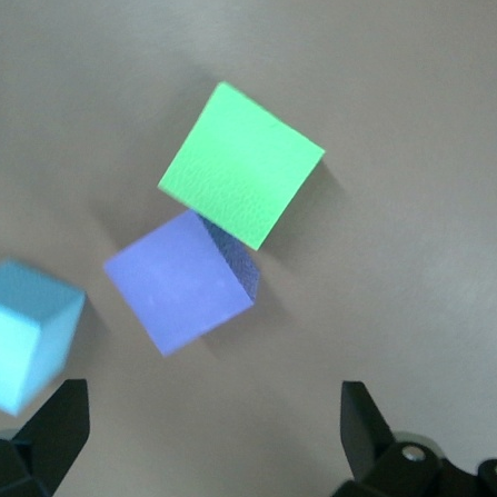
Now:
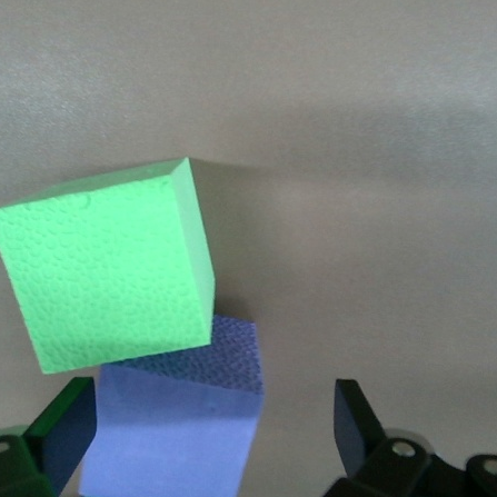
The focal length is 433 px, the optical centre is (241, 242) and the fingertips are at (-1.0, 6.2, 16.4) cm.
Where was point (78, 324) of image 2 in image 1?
[204, 177]
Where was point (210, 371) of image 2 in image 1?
[234, 267]
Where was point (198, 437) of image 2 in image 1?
[194, 295]
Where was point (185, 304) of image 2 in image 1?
[265, 218]
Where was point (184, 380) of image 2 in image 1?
[222, 257]
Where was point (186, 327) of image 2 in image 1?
[253, 230]
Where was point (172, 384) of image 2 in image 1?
[215, 254]
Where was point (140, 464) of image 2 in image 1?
[151, 281]
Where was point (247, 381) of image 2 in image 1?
[248, 291]
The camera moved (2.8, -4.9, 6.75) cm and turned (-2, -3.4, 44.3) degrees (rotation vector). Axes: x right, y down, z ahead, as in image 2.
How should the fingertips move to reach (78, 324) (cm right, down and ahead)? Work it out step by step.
In image 1: (204, 177)
Lens distortion: small
With the camera's turn undone = (204, 177) rotated by (2, 3.4, -44.3) degrees = (187, 198)
Parallax in y = 198 - 324 = -126 px
Pixels from centre = 198 - 242 = -44 px
Depth = (focal length * move down - pixels from centre * move ahead) / parallax = (433 * (-4.9) - (-44) * 6.75) / (-126) = (-2121.7 - (-297)) / (-126) = -1824.7 / (-126) = 14.5 cm
Right of the camera = (x - centre x) * depth / focal length = (78 - 241) * 14.5 / 433 = -5.5 cm
Down from the camera = (y - centre y) * depth / focal length = (324 - 242) * 14.5 / 433 = 2.7 cm
Offset = (right, down, depth) - fingertips = (-5.5, 2.7, 14.5) - (-1.0, 6.2, 16.4) = (-4.5, -3.5, -1.9) cm
Would closing now pinch that exact spot? no
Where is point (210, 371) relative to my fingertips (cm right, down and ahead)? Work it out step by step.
In image 1: (234, 267)
Lens distortion: small
With the camera's turn undone = (234, 267) rotated by (2, 3.4, -44.3) degrees = (271, 242)
Parallax in y = 242 - 371 = -129 px
Pixels from centre = 242 - 242 = 0 px
Depth = (focal length * move down - pixels from centre * move ahead) / parallax = (433 * (-4.9) - 0 * 6.75) / (-129) = (-2121.7 - 0) / (-129) = -2121.7 / (-129) = 16.4 cm
Right of the camera = (x - centre x) * depth / focal length = (210 - 241) * 16.4 / 433 = -1.2 cm
Down from the camera = (y - centre y) * depth / focal length = (371 - 242) * 16.4 / 433 = 4.9 cm
Offset = (right, down, depth) - fingertips = (-1.2, 4.9, 16.4) - (-1.0, 6.2, 16.4) = (-0.2, -1.3, 0.0) cm
Would closing now pinch that exact spot? maybe
